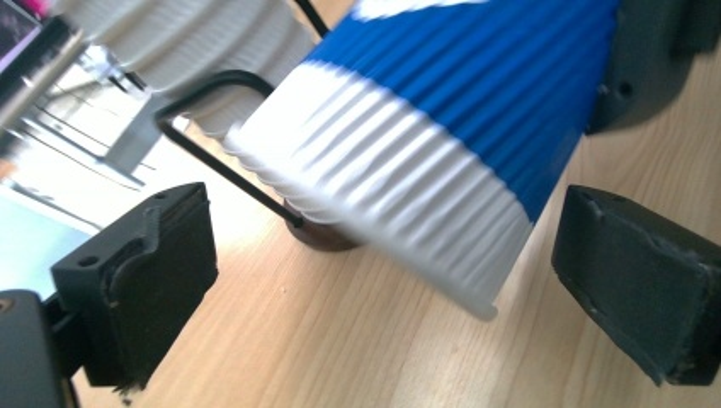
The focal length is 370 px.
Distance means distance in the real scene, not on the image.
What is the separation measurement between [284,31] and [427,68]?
0.394 ft

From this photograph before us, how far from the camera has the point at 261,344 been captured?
0.234 meters

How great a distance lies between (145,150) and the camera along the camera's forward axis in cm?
165.5

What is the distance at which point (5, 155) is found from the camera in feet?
7.307

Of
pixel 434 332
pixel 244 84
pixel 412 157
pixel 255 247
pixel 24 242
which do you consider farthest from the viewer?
pixel 24 242

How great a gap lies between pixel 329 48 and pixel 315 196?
0.031 metres

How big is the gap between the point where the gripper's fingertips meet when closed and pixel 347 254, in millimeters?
128

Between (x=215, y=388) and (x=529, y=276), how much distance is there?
202 millimetres

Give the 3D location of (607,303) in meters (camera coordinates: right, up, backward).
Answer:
(0.048, -0.019, -0.071)

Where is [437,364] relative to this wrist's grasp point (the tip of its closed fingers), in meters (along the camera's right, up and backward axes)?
(0.026, -0.073, -0.059)

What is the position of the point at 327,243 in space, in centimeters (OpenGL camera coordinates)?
(-2.1, -2.5, -23.4)

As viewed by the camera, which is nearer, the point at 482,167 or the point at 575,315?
the point at 482,167

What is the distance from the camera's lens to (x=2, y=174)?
7.207 feet

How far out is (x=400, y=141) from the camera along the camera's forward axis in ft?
0.211

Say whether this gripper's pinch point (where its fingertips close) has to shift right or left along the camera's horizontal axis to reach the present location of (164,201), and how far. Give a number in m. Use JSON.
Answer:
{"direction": "left", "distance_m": 0.055}

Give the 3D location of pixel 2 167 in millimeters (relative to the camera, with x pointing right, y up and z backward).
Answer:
(-2153, 222, -2206)

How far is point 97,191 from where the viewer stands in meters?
2.217

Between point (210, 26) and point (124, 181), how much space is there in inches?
69.38

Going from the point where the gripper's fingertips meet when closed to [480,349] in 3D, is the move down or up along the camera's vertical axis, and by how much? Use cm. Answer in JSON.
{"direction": "down", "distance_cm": 6.3}

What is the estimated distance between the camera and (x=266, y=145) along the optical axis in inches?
2.75

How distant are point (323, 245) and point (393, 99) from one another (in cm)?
17.8

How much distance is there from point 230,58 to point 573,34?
12.7 centimetres

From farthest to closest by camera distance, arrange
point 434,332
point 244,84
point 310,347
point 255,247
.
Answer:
point 255,247 > point 310,347 > point 434,332 > point 244,84

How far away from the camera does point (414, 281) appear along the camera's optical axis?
0.200 meters

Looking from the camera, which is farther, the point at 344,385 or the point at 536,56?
the point at 344,385

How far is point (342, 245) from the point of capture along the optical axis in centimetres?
23.2
